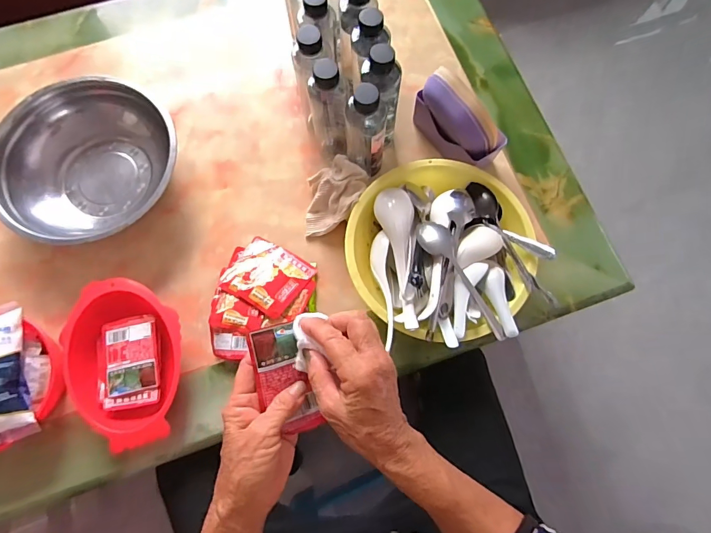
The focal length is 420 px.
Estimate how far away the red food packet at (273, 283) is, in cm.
59.1
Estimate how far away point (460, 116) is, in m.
0.58
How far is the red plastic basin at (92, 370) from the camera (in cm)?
55.3
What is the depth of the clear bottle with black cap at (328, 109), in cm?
58.3
